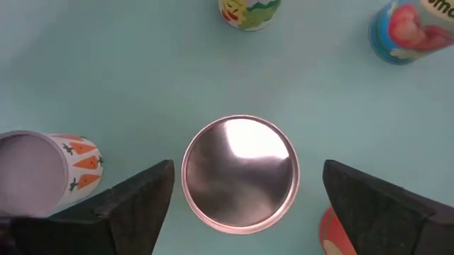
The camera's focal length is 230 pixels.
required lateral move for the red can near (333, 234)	Right.
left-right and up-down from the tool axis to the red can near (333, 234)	Right: 8 cm, then down: 10 cm.
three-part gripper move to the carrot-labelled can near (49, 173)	Left: 14 cm, then down: 3 cm, then forward: 4 cm.
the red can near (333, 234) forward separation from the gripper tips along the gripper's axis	7 cm.
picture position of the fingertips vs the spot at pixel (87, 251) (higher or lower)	Higher.
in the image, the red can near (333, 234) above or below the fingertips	Below.
